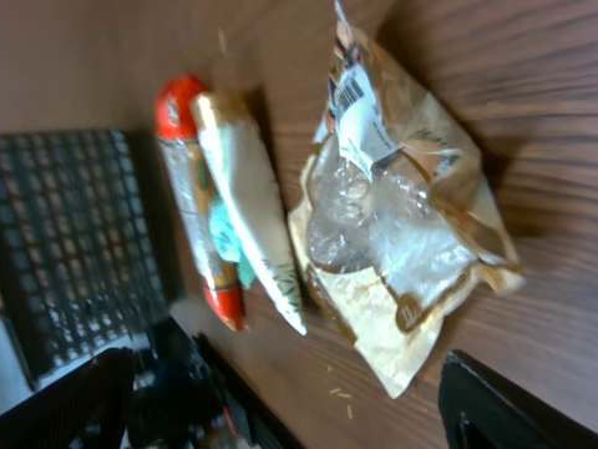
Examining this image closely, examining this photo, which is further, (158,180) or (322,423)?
(158,180)

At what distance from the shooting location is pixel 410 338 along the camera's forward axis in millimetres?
238

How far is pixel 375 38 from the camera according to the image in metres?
0.226

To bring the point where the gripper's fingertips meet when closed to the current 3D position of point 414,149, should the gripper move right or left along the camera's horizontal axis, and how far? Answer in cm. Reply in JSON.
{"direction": "right", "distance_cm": 5.4}

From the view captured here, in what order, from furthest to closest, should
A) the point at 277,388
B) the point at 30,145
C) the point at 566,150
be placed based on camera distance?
the point at 30,145 > the point at 277,388 > the point at 566,150

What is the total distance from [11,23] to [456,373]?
113.6 centimetres

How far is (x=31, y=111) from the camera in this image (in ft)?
2.987

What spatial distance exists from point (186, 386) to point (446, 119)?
55.4 cm

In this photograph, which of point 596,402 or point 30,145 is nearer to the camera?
point 596,402

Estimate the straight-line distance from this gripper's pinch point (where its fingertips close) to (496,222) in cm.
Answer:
12.5

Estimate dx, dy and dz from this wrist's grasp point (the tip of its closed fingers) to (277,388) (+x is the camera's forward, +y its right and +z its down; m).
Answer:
(0.398, -0.023, 0.166)

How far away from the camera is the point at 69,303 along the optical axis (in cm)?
63.8

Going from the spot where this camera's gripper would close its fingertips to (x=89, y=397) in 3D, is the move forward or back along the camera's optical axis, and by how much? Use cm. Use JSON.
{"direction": "back", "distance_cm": 2.1}

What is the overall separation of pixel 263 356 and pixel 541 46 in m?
0.442

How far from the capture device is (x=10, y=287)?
0.575 m

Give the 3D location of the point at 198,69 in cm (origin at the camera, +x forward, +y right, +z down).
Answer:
(44.8, -11.3, -17.4)

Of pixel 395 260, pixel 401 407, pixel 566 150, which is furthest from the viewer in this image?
pixel 401 407

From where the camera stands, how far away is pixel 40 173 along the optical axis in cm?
58.3

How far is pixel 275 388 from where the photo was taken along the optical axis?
0.497m

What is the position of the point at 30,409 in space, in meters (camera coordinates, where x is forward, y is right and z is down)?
(0.062, -0.043, 0.030)

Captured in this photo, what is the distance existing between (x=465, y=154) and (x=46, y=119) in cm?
103.4

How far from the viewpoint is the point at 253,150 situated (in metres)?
0.332

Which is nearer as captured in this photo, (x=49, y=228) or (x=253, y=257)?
(x=253, y=257)

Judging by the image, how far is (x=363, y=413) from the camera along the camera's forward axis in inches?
13.42

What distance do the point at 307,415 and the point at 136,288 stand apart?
41.1cm

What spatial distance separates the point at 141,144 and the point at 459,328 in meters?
0.617

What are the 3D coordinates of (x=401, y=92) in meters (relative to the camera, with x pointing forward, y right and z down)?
(0.188, 0.047, -0.061)
